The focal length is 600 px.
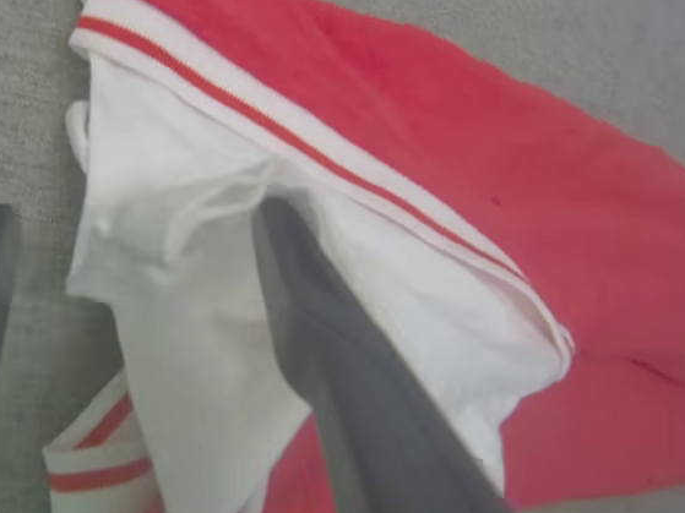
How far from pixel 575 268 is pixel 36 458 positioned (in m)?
0.201

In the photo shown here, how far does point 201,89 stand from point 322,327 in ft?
0.306

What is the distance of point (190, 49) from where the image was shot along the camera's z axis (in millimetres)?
153

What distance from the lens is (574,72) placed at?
0.297 m

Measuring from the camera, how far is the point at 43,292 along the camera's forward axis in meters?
0.136

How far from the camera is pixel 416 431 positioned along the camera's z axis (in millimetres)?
73

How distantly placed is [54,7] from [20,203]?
5.8 cm

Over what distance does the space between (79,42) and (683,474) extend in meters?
0.286

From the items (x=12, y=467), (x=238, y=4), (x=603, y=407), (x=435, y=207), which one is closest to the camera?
(x=12, y=467)

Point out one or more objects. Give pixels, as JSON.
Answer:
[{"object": "white sleeve", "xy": [181, 306]}]

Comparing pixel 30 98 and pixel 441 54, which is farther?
pixel 441 54

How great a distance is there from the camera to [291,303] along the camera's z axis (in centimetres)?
8.5

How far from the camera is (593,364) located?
0.266 metres

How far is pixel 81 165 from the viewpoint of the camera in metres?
0.145

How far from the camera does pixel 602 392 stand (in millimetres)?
267

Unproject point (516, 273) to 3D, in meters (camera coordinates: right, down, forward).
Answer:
(0.050, 0.004, 0.206)

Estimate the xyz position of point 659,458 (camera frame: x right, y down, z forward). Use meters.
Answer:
(0.119, 0.077, 0.285)

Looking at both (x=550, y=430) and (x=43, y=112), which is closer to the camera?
(x=43, y=112)
